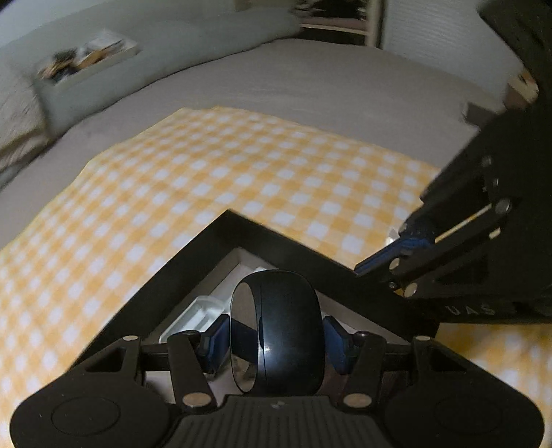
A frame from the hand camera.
The range from the camera to the glossy black computer mouse near [278, 330] is 115mm.
As the crow flies, the grey bed near [314, 75] to the spot at pixel [383, 124] is 350mm.
In this image, the depth of the yellow-and-white checked cloth near [205, 166] is roughly 378mm.
The distance from the camera to the open black box near [249, 228] comes out to 210mm.
The scene depth at the grey bed near [314, 75] is 720mm.
